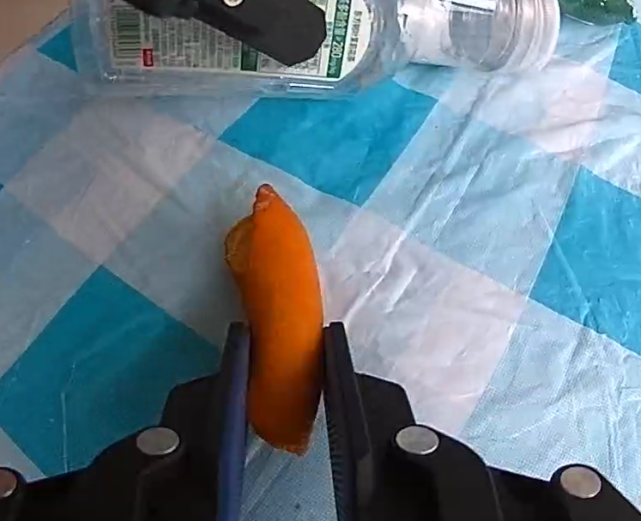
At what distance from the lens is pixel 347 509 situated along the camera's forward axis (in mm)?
71

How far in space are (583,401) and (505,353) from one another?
0.026m

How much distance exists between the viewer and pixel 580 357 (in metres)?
0.130

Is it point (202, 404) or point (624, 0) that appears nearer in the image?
point (202, 404)

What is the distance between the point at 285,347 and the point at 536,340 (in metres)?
0.070

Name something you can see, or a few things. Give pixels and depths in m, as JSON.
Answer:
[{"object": "orange peel", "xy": [279, 314], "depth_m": 0.114}, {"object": "bottle", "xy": [373, 5], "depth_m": 0.138}]

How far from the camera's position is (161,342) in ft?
0.445

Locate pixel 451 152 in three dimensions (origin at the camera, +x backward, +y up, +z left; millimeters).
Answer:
(-166, 35, -43)

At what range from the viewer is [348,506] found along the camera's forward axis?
0.233ft

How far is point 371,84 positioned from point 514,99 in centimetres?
5.8

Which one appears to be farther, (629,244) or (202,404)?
(629,244)

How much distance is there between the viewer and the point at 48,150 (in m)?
0.171

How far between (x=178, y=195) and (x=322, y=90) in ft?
0.184

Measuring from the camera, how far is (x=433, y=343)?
0.441 ft

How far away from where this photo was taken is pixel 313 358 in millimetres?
112

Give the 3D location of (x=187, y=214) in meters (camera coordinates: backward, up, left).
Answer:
(-0.156, 0.014, 0.040)

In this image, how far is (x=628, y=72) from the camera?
186 millimetres

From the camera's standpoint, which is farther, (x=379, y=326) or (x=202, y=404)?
(x=379, y=326)
